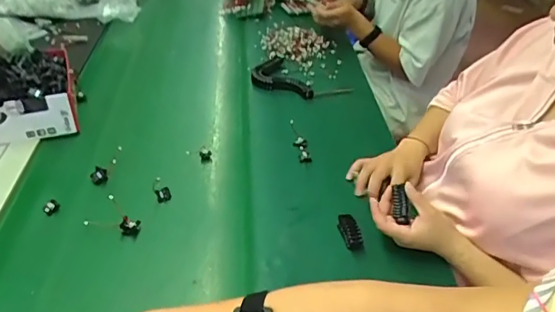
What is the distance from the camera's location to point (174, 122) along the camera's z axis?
36.51 inches

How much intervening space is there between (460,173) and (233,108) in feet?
1.68

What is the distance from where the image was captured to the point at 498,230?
67.7cm

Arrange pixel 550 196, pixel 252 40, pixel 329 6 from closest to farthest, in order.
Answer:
pixel 550 196
pixel 252 40
pixel 329 6

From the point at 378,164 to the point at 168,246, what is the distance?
395 millimetres

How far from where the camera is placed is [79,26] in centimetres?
145.3

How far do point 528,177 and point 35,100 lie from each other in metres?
0.85

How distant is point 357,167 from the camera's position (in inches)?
33.78

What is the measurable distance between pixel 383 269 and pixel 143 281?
35.6 cm

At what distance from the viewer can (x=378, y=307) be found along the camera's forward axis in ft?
1.16

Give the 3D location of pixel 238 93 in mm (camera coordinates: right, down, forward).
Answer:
(-91, -147, 1126)

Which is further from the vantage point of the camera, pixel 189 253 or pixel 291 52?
pixel 291 52

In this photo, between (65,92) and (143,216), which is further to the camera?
(65,92)

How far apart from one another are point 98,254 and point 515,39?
74.8 cm

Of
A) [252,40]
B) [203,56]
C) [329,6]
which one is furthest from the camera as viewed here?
[329,6]

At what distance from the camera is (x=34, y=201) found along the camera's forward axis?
2.670 feet

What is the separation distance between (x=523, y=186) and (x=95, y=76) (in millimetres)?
938

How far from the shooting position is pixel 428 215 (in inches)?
28.86

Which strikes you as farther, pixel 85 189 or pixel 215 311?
pixel 85 189

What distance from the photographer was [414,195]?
72.7 centimetres

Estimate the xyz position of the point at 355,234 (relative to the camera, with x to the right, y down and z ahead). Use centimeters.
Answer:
(12.3, 12.3, 75.0)

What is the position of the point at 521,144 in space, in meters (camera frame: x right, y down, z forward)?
(0.365, -0.017, 0.714)

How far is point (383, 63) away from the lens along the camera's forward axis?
5.128ft
